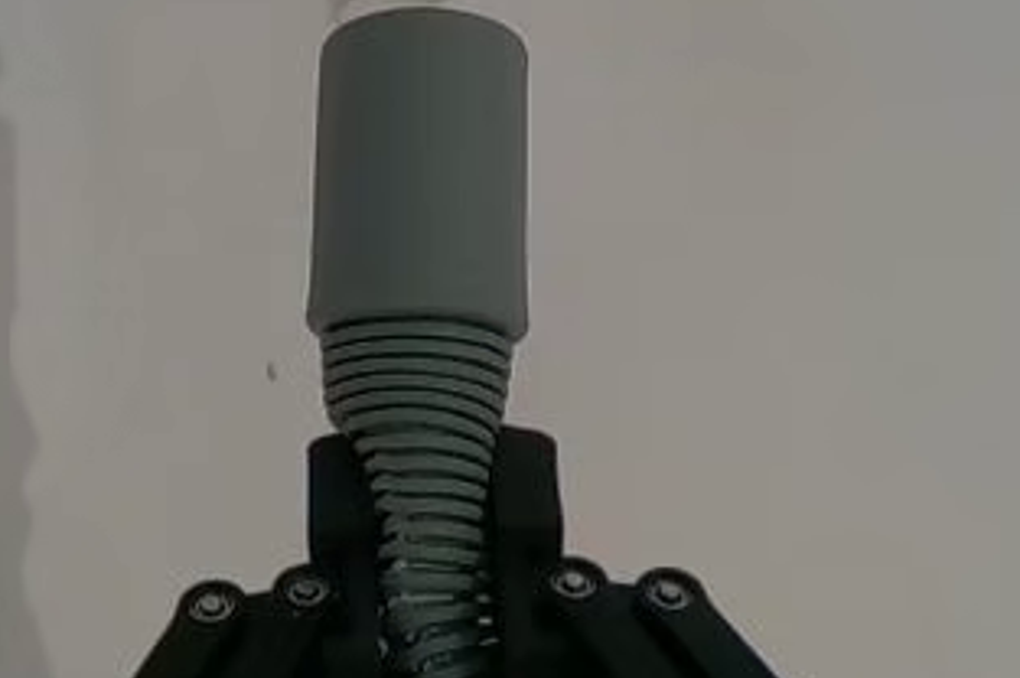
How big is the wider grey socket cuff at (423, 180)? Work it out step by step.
True size ≈ 4.3 cm
Opposite edges: (417, 319), (432, 6)
Apparent size = √((432 − 417)² + (319 − 6)²) = 313 px
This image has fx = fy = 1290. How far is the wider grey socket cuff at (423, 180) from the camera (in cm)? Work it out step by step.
Distance = focal length × true size / apparent size = 1290 × 4.3 / 313 = 17.7 cm
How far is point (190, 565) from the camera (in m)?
0.292
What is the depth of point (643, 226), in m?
0.515
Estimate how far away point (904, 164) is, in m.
0.480
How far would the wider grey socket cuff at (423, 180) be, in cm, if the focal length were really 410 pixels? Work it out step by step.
Distance = focal length × true size / apparent size = 410 × 4.3 / 313 = 5.6 cm
